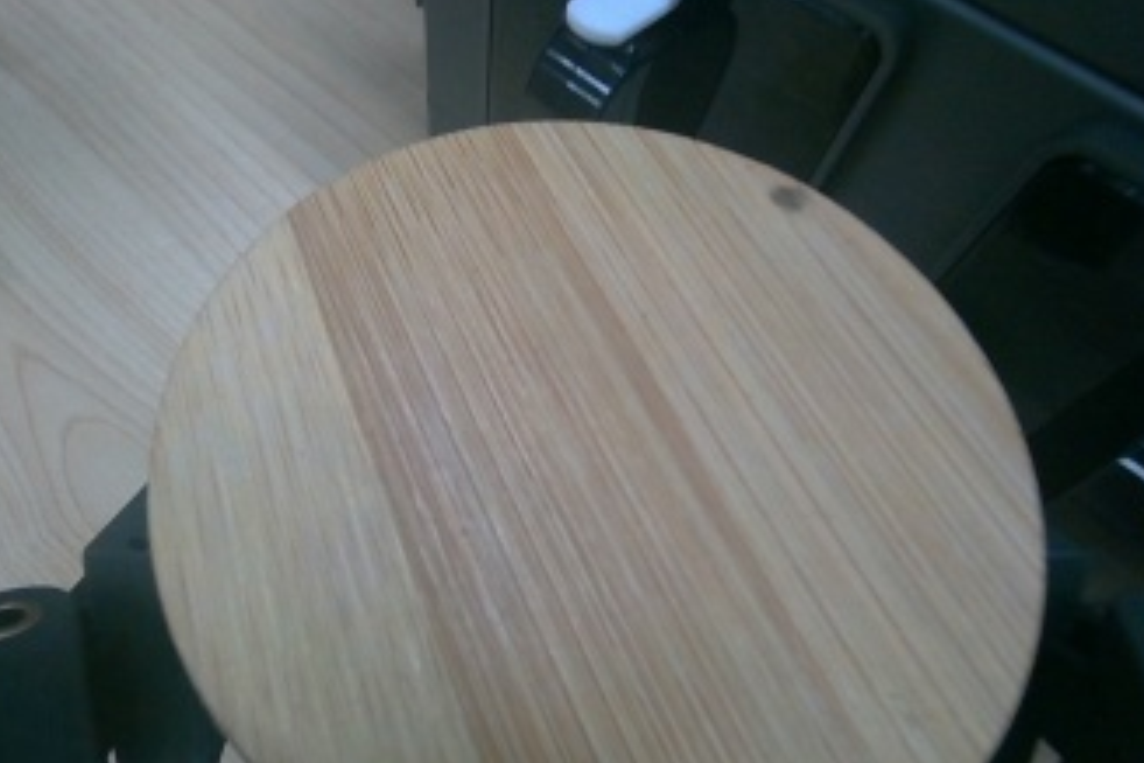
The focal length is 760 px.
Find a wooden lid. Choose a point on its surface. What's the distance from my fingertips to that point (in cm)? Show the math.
Where the fingertips would meet: pixel (530, 447), depth ≈ 11.2 cm
Wooden lid: pixel (592, 502), depth ≈ 6.4 cm
Forward = object depth - fingertip depth = 6.4 - 11.2 = -4.8 cm
Right of the fingertips ≈ 0.2 cm
Down from the fingertips ≈ 0.2 cm
Straight-line distance = √(forward² + right² + down²) = √((-4.8)² + 0.2² + 0.2²) = 4.8 cm
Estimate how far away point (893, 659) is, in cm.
5.9
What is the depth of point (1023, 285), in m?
0.11
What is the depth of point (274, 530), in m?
0.06
